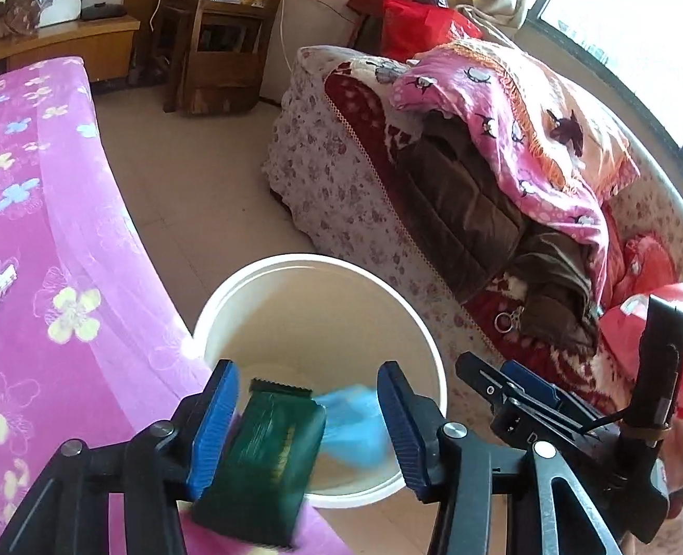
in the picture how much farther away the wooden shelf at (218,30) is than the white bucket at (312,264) Approx. 65.0 centimetres.
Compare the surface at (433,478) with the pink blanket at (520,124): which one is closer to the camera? The surface at (433,478).
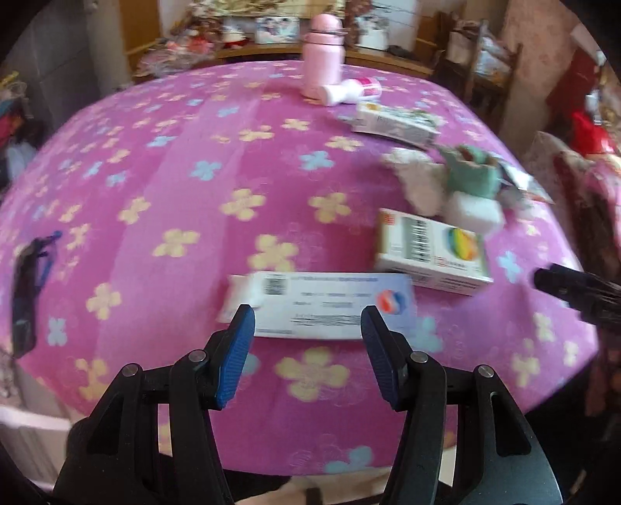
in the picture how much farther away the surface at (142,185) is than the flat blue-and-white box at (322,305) Approx. 8.4 centimetres.
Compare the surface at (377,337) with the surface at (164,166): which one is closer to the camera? The surface at (377,337).
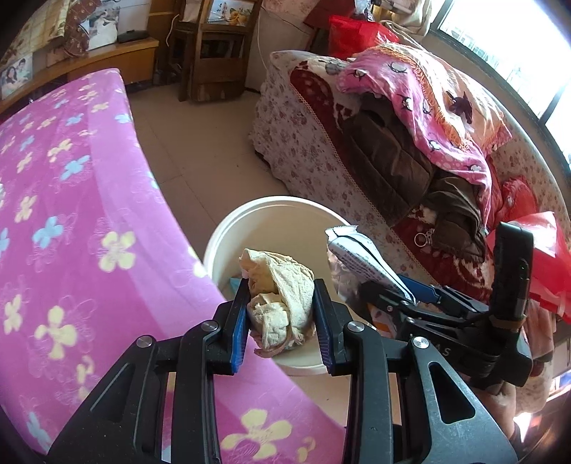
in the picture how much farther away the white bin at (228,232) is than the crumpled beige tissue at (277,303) Approx. 21.2 centimetres.
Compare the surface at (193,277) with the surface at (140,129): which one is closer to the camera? The surface at (193,277).
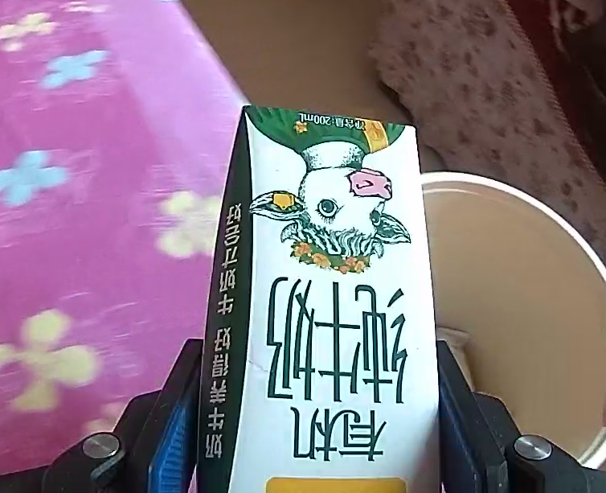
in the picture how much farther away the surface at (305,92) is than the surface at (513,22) Approx. 37.2 centimetres.
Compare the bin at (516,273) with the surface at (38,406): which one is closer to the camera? The surface at (38,406).
